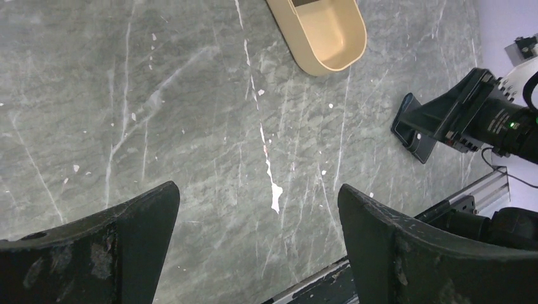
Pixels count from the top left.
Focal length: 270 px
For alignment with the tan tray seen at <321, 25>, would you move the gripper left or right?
right
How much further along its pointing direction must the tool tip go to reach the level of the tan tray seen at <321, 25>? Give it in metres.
0.293 m
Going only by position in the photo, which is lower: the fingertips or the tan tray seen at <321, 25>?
the fingertips
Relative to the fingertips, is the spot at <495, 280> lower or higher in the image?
lower
